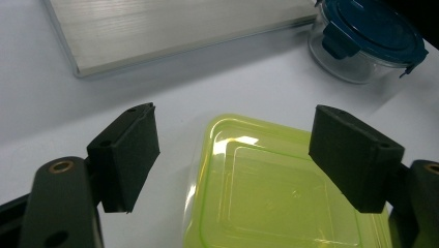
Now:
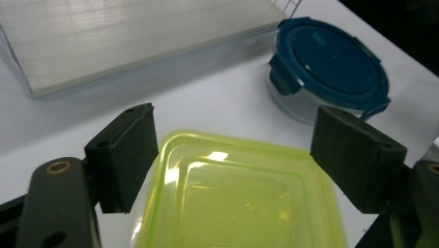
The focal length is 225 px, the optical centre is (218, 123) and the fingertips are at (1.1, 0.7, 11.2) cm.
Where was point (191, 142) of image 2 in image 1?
[234, 126]
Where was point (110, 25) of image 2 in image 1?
[149, 11]
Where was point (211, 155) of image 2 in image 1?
[253, 141]
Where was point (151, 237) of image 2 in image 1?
[202, 219]
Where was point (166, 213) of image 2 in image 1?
[214, 198]
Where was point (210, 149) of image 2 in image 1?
[252, 134]
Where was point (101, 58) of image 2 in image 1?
[143, 42]
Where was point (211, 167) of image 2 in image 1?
[253, 154]
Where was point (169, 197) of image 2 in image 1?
[216, 183]
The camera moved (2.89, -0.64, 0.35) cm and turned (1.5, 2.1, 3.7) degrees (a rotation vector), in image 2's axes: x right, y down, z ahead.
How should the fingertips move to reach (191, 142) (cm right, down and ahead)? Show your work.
Match in image 1: (234, 126)
Lens distortion: small
Corrected for the turn = (234, 126) rotated by (-1.5, -2.1, -3.7) degrees = (226, 131)
Disparity in x = 226 - 191 = 35 px
Pixels from centre = 226 - 218 = 8 px
Depth = (focal length * move right - pixels from centre * move ahead) / disparity = (225 * 2.89 - 8 * 0.35) / 35 = (650.25 - 2.8) / 35 = 647.45 / 35 = 18.5 cm
Right of the camera = (x - centre x) * depth / focal length = (191 - 218) * 18.5 / 225 = -2.2 cm
Down from the camera = (y - centre y) * depth / focal length = (142 - 123) * 18.5 / 225 = 1.6 cm
From the fingertips = (right, down, depth) - fingertips = (-2.2, 1.6, 18.5) - (1.1, 0.7, 11.2) = (-3.3, 0.9, 7.3) cm
If I closed now, would that point be between the fingertips? no
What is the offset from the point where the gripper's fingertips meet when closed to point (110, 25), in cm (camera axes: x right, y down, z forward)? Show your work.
Match in image 1: (149, 11)
Lens distortion: small
Corrected for the turn = (149, 11) rotated by (-1.5, -2.1, -3.7) degrees = (134, 22)
Disparity in x = 134 - 110 = 24 px
Pixels from centre = 134 - 218 = -84 px
Depth = (focal length * move right - pixels from centre * move ahead) / disparity = (225 * 2.89 - (-84) * 0.35) / 24 = (650.25 - (-29.4)) / 24 = 679.65 / 24 = 28.3 cm
Right of the camera ~ -13.8 cm
Down from the camera ~ -12.5 cm
From the fingertips = (right, down, depth) - fingertips = (-13.8, -12.5, 28.3) - (1.1, 0.7, 11.2) = (-14.9, -13.2, 17.1) cm
If I closed now, would that point be between the fingertips? no
